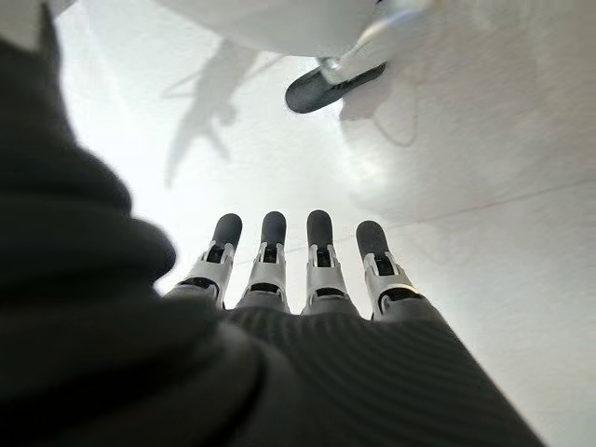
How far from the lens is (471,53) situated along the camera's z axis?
353 mm

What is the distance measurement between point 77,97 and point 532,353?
0.96 metres

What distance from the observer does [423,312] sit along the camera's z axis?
0.10 metres

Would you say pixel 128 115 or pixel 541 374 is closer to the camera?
pixel 541 374

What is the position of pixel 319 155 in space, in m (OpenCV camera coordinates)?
(0.075, -0.113, 0.450)

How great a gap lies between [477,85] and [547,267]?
0.27 meters

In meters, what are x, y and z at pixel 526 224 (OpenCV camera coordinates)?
(0.344, -0.001, 0.373)

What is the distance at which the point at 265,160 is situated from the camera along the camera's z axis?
508 mm

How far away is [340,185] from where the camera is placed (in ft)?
1.47

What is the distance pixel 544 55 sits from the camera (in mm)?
331

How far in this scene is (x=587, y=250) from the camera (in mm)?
356

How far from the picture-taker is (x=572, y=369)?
0.39 meters

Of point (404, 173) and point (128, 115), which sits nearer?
point (404, 173)

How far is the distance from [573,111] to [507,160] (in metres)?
0.09

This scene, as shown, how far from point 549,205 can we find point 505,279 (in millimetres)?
115

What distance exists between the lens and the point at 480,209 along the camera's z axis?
38.6cm
